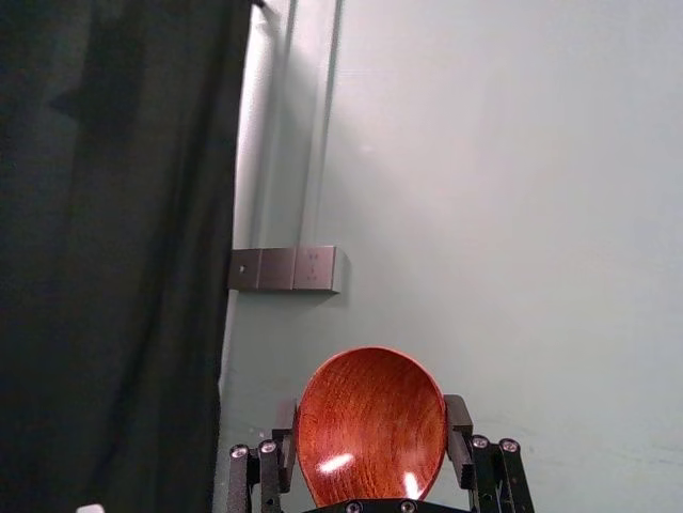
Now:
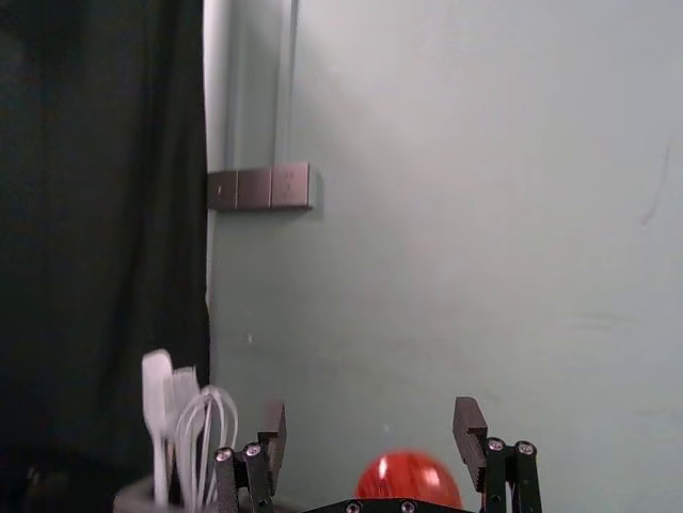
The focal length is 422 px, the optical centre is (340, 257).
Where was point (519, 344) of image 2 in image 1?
[577, 475]
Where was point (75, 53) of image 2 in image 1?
[111, 135]
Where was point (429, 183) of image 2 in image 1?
[465, 272]
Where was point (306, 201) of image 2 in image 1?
[330, 285]
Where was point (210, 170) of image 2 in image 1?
[235, 247]
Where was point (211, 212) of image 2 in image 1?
[233, 292]
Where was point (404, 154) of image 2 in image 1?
[438, 239]
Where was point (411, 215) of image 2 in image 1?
[444, 307]
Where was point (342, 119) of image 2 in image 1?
[371, 200]
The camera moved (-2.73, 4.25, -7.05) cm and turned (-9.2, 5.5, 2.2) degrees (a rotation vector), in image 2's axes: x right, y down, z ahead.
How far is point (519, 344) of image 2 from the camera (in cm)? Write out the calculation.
In image 1: (577, 475)
Lens distortion: small
Without the rotation = (577, 475) rotated by (9.2, -5.5, -2.2) degrees = (520, 380)
Parallax in y = 380 - 344 = 36 px
Pixels from centre = 380 - 257 = 123 px
Depth = (focal length * move down - pixels from centre * move ahead) / parallax = (422 * 4.25 - 123 * (-7.05)) / 36 = (1793.5 - (-867.15)) / 36 = 2660.65 / 36 = 73.9 cm
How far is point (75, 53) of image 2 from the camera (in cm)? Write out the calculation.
In image 1: (111, 135)
Lens distortion: small
Without the rotation = (111, 135) rotated by (9.2, -5.5, -2.2) degrees = (32, 58)
Parallax in x = 32 - 75 = -43 px
Pixels from centre = 32 - 340 = -308 px
Depth = (focal length * move right - pixels from centre * move ahead) / parallax = (422 * (-2.73) - (-308) * (-7.05)) / (-43) = (-1152.06 - 2171.4) / (-43) = -3323.46 / (-43) = 77.3 cm
